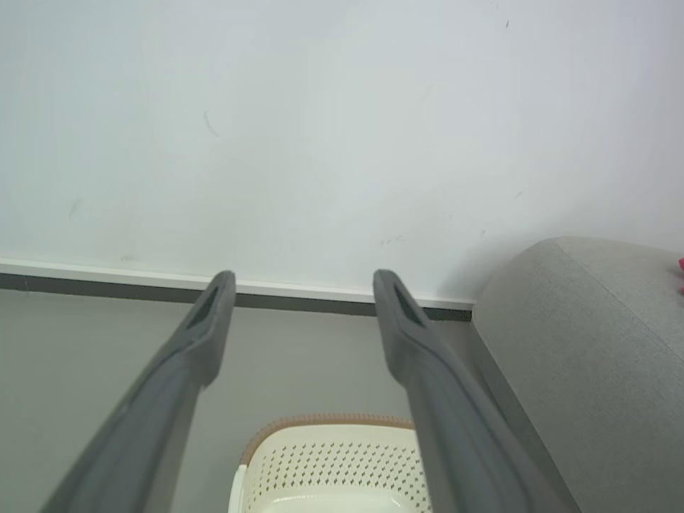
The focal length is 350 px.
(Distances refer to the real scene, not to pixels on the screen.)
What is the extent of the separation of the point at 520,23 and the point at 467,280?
1.593 ft

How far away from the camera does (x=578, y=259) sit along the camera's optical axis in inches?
22.70

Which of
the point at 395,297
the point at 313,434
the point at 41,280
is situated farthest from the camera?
the point at 41,280

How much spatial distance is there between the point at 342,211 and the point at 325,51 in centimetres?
25.4

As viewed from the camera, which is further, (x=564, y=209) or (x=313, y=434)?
(x=564, y=209)

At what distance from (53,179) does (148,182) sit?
13.5 cm

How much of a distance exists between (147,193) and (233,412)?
363 millimetres

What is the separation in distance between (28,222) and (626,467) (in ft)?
2.900

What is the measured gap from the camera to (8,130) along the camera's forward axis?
0.404 metres

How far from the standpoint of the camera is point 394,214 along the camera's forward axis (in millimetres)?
649

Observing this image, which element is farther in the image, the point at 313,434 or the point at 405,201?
the point at 405,201

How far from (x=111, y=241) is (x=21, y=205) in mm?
138

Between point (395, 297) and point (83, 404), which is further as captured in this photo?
point (83, 404)

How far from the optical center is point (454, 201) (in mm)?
663

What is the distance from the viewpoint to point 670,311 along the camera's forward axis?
0.487m

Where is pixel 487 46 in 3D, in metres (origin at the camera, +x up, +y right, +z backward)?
(0.302, 0.208, -0.510)

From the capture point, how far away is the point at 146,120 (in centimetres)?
44.8

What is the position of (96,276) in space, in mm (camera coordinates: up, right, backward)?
(-35, -428, -558)

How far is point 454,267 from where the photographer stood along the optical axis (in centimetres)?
76.9

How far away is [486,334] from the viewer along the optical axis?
2.216ft

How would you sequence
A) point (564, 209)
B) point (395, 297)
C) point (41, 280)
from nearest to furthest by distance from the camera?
1. point (395, 297)
2. point (41, 280)
3. point (564, 209)

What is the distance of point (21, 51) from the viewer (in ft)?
1.184

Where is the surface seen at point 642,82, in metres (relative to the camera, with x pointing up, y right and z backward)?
(0.291, 0.500, -0.605)
